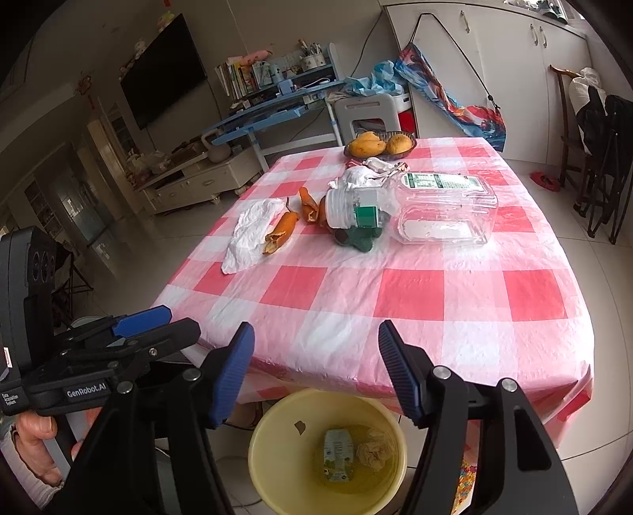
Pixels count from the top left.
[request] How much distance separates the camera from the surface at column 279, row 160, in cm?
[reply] 55.5
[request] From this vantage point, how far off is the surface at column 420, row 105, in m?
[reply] 0.923
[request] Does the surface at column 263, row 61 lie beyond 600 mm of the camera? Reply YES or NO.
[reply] YES
